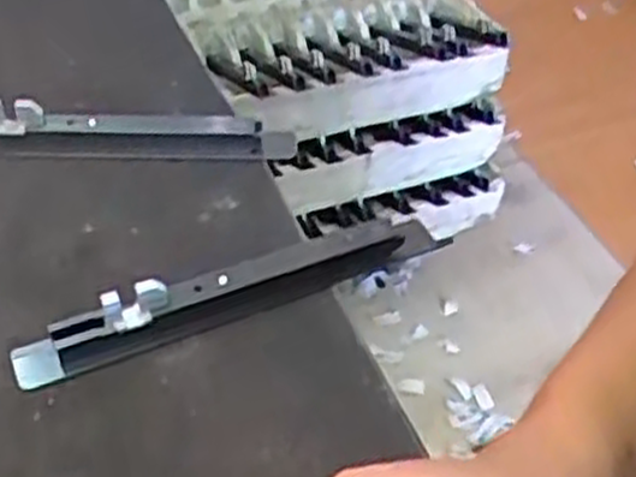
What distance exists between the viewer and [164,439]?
39.9 cm

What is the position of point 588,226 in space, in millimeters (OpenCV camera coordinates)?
(443, -20, 1537)

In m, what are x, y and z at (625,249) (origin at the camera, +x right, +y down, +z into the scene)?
(0.492, 0.017, 1.502)

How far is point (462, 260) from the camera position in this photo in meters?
1.408

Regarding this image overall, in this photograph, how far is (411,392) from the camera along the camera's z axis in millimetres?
1281

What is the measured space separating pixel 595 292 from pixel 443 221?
34.2cm

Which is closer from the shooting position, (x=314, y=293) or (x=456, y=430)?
(x=314, y=293)

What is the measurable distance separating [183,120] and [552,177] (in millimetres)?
1204

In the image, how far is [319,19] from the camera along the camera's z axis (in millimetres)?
1249

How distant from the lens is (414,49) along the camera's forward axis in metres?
1.141

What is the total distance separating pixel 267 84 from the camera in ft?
3.502

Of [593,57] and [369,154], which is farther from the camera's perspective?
[593,57]

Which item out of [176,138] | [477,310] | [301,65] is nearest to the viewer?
[176,138]

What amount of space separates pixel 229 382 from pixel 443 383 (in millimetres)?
901

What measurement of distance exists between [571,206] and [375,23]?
1.768 feet

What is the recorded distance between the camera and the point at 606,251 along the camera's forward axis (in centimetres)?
150.4

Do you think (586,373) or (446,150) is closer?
(586,373)

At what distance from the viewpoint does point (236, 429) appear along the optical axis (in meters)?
0.404

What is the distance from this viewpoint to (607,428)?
34.7cm

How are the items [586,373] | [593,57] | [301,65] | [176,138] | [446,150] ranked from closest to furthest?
[586,373]
[176,138]
[301,65]
[446,150]
[593,57]

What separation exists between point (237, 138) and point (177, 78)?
0.225 feet

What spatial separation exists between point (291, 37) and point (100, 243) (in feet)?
2.631

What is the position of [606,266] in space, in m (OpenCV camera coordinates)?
(0.460, 0.044, 1.498)
